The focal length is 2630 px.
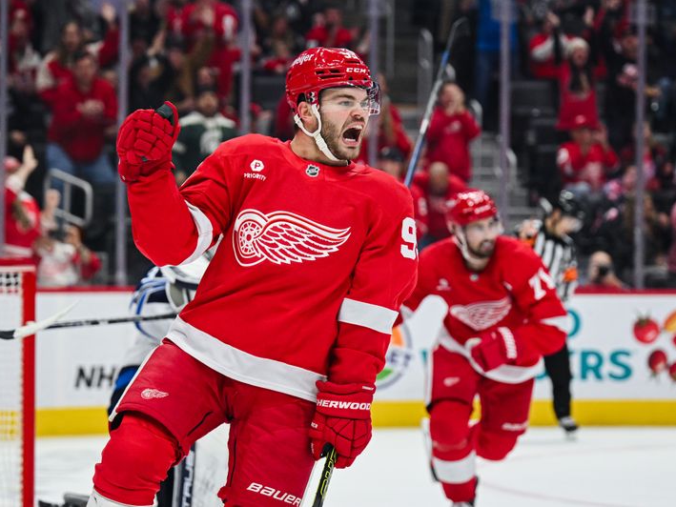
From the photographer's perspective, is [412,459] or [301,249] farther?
[412,459]

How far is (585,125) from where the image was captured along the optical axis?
15.9 metres

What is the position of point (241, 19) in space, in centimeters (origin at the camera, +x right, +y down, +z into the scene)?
(-55, -133, 1497)

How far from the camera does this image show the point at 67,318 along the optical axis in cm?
1374

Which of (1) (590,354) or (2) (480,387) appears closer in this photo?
(2) (480,387)

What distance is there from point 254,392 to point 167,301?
201 centimetres

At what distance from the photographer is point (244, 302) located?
5.51 meters

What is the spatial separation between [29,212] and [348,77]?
830 centimetres

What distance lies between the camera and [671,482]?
11.6 m

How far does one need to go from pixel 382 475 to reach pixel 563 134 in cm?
457

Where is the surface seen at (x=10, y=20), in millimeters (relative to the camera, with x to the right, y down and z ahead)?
(-1842, -1309, 14795)

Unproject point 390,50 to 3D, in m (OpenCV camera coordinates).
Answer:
(0.31, -1.21, 15.73)

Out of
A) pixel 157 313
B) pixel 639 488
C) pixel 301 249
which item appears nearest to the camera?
pixel 301 249

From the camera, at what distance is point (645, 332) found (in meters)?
15.3

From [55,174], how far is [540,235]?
262 cm

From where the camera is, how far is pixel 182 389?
5.40 m

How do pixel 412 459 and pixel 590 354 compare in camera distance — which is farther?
pixel 590 354

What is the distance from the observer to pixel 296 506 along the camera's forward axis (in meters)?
5.44

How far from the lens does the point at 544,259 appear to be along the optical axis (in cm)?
1401

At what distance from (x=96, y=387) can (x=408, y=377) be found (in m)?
1.93

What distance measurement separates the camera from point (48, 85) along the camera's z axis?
1462 centimetres

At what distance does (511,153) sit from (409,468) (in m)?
3.57

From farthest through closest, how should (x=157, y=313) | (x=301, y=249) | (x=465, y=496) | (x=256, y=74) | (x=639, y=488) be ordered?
(x=256, y=74), (x=639, y=488), (x=465, y=496), (x=157, y=313), (x=301, y=249)
